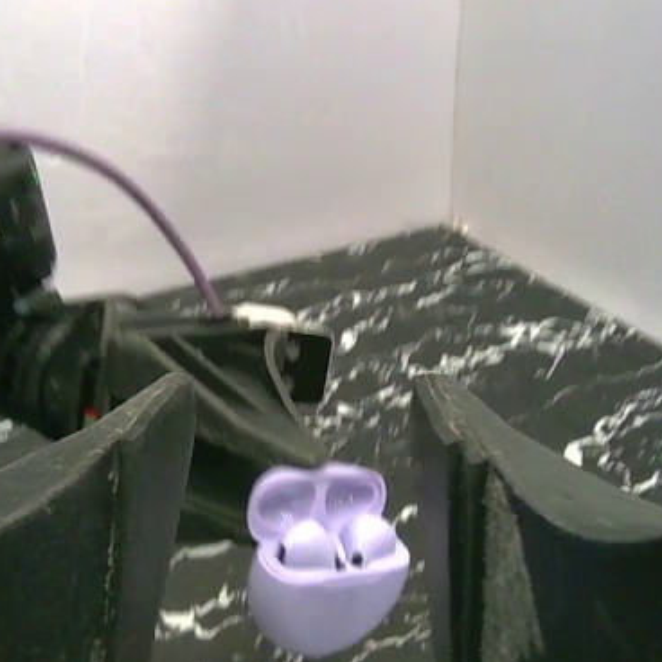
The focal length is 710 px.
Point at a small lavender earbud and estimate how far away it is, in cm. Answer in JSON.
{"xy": [367, 540], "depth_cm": 20.3}
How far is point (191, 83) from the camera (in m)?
0.686
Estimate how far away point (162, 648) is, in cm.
36.3
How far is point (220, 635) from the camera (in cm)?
36.9
